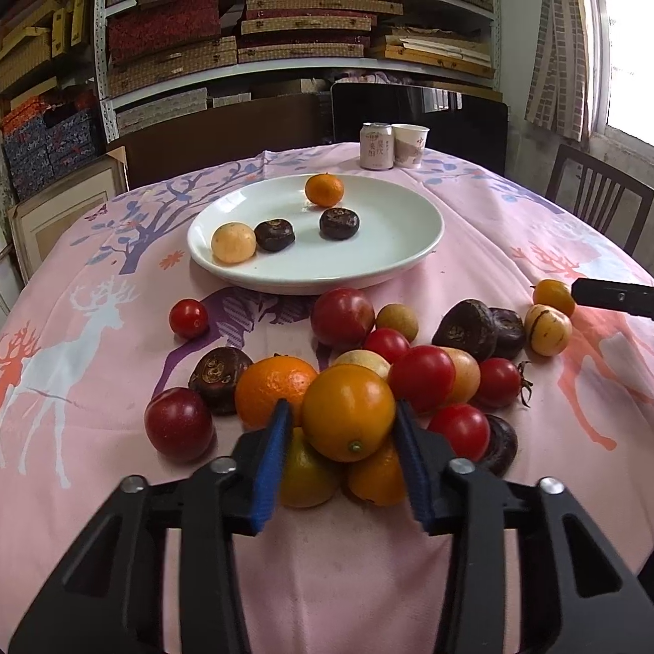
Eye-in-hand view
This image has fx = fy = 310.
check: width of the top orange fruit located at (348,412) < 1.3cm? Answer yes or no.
no
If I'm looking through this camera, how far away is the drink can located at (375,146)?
About 49.3cm.
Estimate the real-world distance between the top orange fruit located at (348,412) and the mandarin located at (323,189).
roughly 30.6cm
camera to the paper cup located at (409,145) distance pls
50.0cm.
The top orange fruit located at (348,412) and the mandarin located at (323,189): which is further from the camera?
Probably the mandarin.
